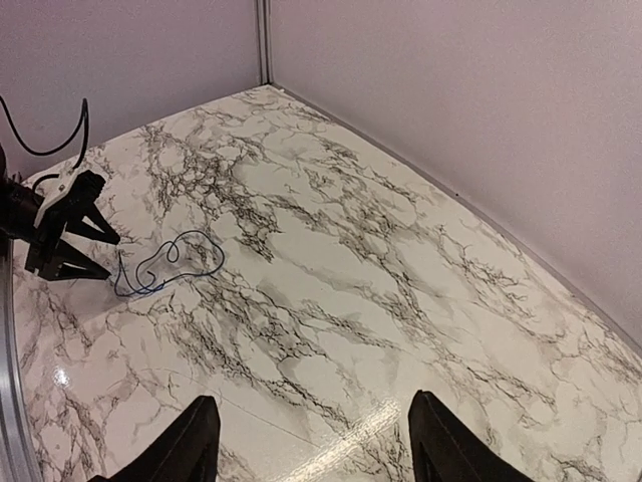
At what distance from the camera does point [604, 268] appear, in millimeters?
About 382 millimeters
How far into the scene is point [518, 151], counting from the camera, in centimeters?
About 44.3 centimeters
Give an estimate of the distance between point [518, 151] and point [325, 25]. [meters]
About 0.480 meters
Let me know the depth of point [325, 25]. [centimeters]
About 65.3 centimeters
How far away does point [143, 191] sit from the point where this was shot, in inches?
About 22.1 inches
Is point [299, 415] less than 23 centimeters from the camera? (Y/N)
N
